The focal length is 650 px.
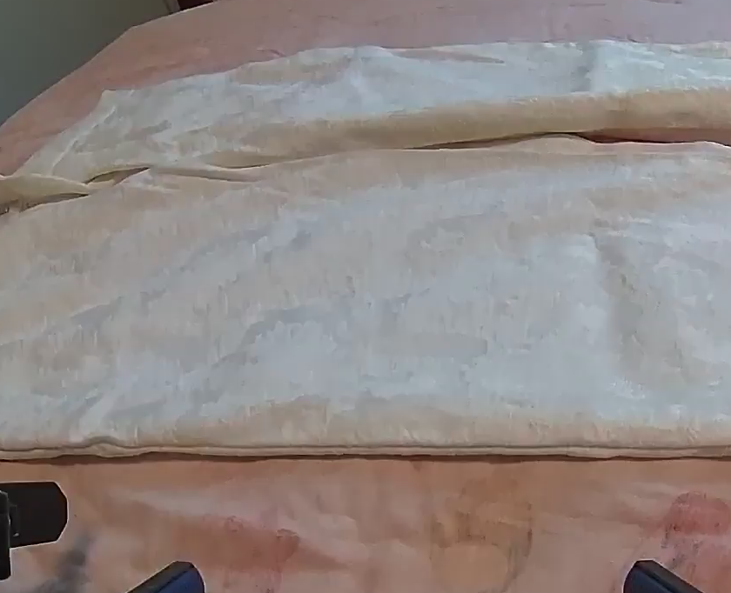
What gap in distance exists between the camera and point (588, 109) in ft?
1.024

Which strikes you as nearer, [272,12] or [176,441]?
[176,441]

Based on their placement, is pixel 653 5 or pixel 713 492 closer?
pixel 713 492

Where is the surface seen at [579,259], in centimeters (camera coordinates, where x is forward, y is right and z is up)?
(24.3, 8.2, 1.6)

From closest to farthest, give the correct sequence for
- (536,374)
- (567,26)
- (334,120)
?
(536,374), (334,120), (567,26)

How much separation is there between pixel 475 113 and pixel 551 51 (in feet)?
0.479

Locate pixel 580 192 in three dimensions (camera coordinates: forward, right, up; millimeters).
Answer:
(279, 94, 49)

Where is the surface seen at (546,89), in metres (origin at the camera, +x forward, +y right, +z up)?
(0.334, 0.095, 0.116)

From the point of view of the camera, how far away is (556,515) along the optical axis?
0.537 ft

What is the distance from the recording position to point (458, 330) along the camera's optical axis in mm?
223

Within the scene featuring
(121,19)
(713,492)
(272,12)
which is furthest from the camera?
(121,19)

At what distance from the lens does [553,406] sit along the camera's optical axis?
0.186m

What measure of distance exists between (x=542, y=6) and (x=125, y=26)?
1.185m

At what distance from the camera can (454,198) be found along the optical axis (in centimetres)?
29.3

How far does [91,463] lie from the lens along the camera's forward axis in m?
0.215

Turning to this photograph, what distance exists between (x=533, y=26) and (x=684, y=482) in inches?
17.53

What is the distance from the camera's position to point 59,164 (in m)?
0.443

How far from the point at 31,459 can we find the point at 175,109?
1.003 feet

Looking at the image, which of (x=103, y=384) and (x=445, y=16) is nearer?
(x=103, y=384)

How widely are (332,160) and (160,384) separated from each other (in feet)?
0.527

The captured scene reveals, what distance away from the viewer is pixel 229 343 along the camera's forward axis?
0.796 feet

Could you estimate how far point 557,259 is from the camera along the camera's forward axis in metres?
0.244

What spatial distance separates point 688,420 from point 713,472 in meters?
0.018
